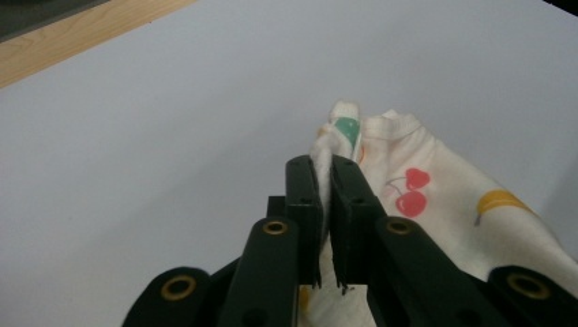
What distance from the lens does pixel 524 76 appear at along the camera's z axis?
303mm

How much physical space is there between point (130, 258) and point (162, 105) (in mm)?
132

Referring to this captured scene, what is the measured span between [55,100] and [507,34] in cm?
47.1

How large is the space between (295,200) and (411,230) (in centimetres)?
2.9

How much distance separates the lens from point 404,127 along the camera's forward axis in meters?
0.142

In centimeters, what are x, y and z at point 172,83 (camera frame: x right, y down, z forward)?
(-10.9, -7.5, 27.5)

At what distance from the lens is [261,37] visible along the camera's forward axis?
0.313 metres

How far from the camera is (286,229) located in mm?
70

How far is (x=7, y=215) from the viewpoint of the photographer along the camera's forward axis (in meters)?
0.209

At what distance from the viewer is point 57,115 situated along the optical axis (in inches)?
9.92

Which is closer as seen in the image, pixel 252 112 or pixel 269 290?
pixel 269 290

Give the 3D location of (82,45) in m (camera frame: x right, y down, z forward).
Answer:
(-0.227, -0.130, 0.322)

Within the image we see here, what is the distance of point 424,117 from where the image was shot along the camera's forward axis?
10.64 inches

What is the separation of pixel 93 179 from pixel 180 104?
0.303 ft

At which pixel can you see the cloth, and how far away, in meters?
[436, 198], 0.122 meters

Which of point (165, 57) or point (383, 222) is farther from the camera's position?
point (165, 57)

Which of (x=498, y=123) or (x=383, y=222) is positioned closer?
(x=383, y=222)

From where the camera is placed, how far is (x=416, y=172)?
5.36 inches
